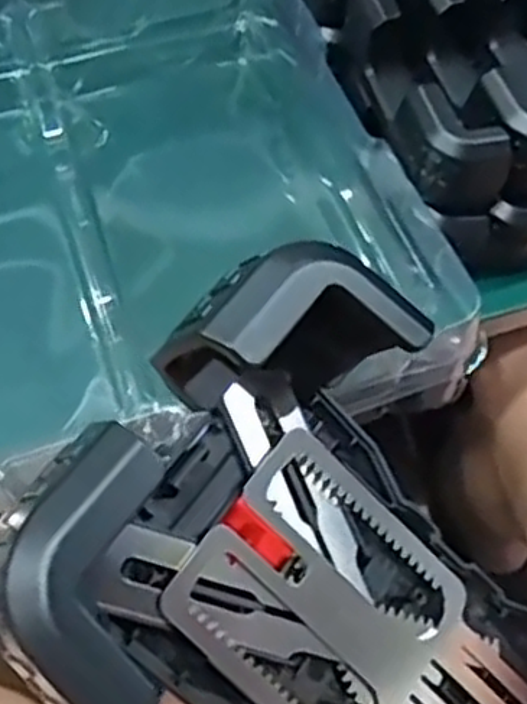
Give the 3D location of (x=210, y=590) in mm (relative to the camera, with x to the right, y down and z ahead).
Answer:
(-10, 42, 160)

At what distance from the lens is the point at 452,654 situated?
17.5cm

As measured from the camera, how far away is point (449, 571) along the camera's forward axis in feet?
0.582

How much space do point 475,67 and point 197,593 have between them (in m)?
0.243

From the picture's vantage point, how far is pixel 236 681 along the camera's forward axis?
157 millimetres

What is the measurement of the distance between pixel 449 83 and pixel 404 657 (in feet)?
0.706

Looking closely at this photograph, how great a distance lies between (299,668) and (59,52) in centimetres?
26.9

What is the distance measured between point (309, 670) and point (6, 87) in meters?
0.273

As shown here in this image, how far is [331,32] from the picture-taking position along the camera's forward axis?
13.70 inches

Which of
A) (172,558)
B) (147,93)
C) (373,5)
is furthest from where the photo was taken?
(147,93)

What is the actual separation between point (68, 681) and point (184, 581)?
3.8cm

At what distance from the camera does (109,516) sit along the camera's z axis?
13.0 centimetres

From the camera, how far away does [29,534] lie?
12.4cm

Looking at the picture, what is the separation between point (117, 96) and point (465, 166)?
0.163 meters

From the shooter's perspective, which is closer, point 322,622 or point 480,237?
point 322,622

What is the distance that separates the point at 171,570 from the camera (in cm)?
15.8

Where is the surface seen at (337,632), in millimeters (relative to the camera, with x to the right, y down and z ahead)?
(13, 51, 167)

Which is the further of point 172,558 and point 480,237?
point 480,237

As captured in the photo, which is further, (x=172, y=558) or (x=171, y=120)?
(x=171, y=120)

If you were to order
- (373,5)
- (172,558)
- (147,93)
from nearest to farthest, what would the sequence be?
1. (172,558)
2. (373,5)
3. (147,93)

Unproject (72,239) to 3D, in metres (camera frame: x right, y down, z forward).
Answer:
(-0.085, -0.050, 0.383)

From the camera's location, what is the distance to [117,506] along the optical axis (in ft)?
0.432

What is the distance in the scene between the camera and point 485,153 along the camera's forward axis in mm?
280
